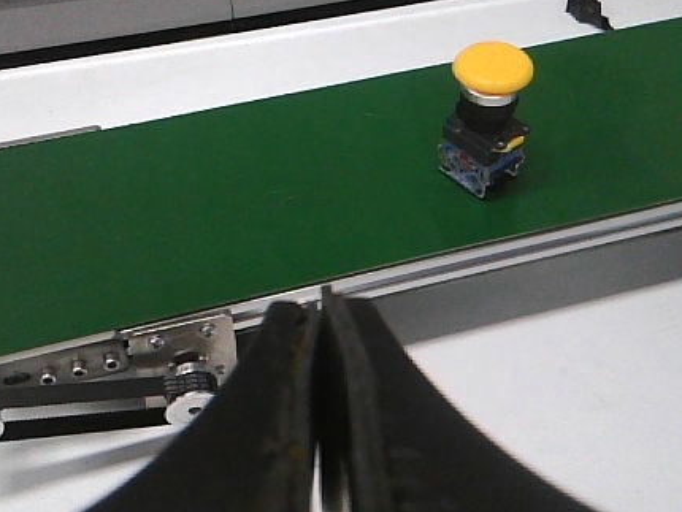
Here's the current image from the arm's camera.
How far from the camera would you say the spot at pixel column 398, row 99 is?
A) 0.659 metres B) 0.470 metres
B
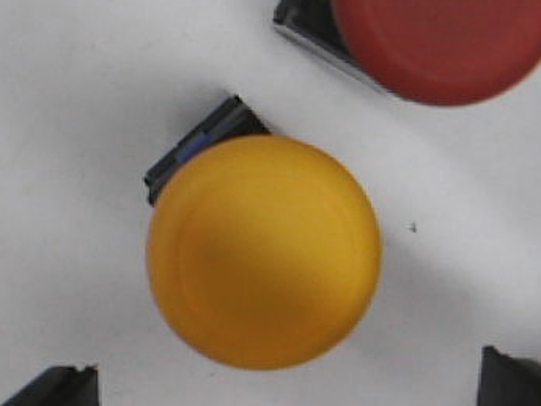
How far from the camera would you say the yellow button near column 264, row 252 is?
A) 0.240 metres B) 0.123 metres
B
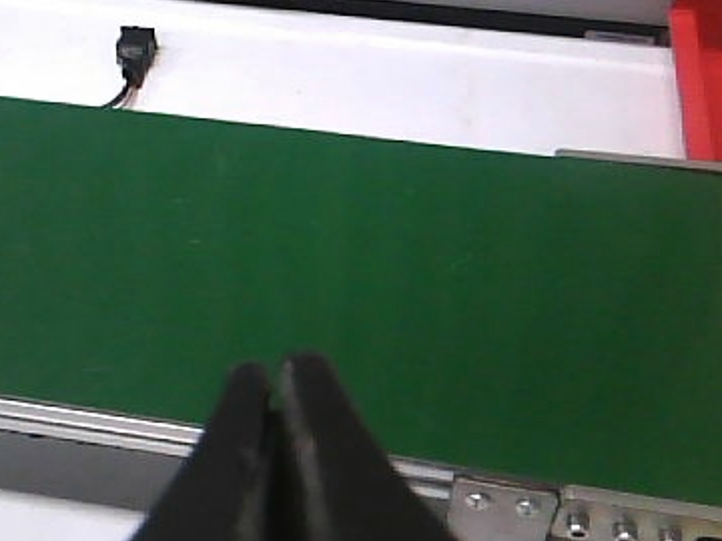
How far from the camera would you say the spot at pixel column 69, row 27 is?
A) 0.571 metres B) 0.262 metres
A
